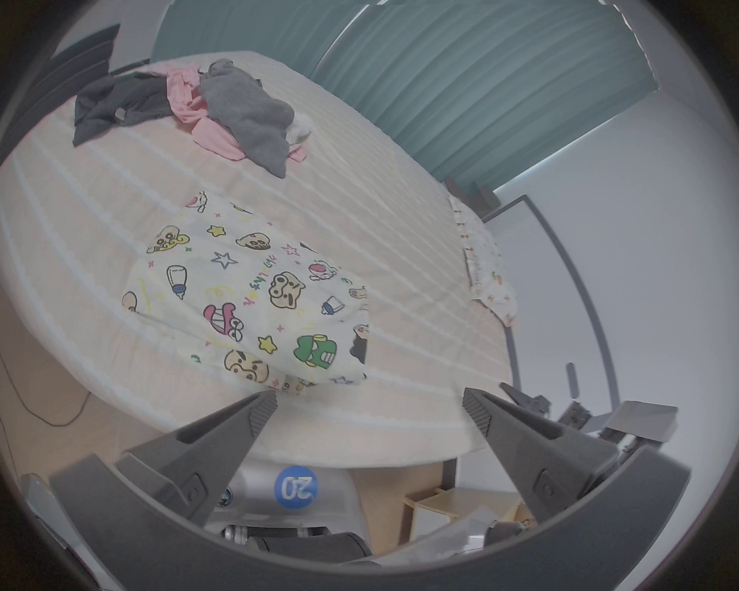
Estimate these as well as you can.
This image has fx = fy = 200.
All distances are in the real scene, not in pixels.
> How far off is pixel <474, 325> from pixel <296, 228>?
Looks like 0.638 m.
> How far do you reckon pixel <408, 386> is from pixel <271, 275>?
About 0.312 m.
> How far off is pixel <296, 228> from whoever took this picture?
Around 0.335 m.
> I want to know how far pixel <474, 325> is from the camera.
I'd say 0.653 m.
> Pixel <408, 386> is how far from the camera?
Its depth is about 0.364 m.
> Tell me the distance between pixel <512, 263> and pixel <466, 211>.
My estimate is 0.425 m.
